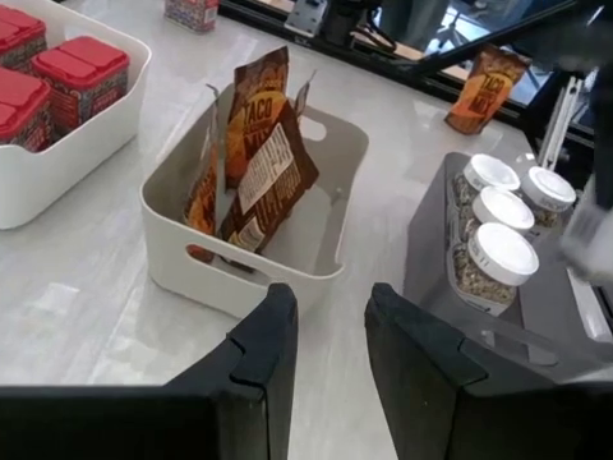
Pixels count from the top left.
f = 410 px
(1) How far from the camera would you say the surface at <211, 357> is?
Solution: About 2.6 in
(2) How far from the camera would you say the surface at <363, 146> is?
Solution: About 15.0 in
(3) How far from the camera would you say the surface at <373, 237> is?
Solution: About 16.4 in
